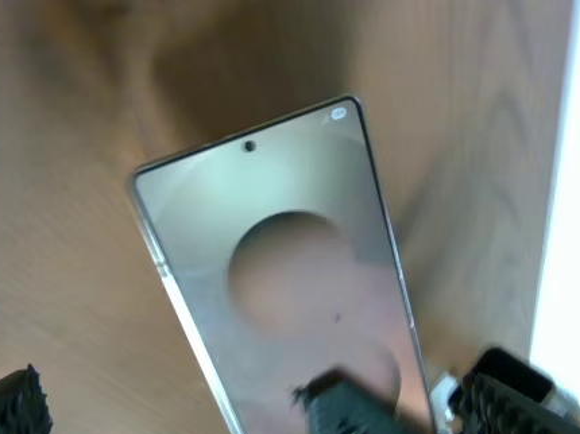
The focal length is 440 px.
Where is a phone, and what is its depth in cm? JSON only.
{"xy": [263, 213], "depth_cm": 14.0}
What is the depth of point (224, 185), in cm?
13.4
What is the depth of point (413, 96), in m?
0.269
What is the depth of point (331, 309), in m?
0.157
